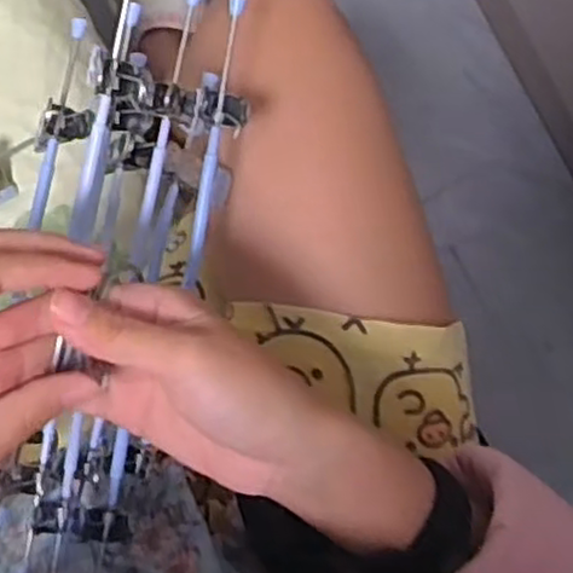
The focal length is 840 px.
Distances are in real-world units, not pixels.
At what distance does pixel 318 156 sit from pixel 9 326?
205mm

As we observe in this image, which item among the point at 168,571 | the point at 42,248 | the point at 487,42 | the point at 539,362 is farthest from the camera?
the point at 539,362

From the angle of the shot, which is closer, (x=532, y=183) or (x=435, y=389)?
(x=435, y=389)

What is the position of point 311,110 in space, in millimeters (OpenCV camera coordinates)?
(13, -94, 452)

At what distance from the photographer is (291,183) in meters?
0.448

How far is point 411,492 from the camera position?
35.7 cm

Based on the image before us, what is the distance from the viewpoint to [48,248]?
1.048ft

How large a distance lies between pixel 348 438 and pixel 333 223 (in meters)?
0.146

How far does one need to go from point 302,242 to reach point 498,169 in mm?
721

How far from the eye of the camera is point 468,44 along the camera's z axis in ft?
3.520

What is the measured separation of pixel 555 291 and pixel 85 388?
903 millimetres

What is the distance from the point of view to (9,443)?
0.963ft

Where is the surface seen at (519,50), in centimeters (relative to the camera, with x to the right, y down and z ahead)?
(27.6, -28.2, 102.9)

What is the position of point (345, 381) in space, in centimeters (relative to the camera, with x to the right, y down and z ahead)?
(3.0, 5.0, 44.4)

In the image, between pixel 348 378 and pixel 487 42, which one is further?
pixel 487 42

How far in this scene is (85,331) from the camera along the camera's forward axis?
1.017 ft

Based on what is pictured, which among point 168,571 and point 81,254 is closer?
point 81,254

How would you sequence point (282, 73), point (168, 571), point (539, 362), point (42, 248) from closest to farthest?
point (42, 248)
point (168, 571)
point (282, 73)
point (539, 362)

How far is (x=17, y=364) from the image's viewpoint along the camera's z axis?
1.003 ft

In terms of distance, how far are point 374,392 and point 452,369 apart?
5.0 cm

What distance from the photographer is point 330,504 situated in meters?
0.346

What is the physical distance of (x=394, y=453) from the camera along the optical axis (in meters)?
0.352

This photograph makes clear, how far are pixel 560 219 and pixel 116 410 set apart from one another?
852 mm
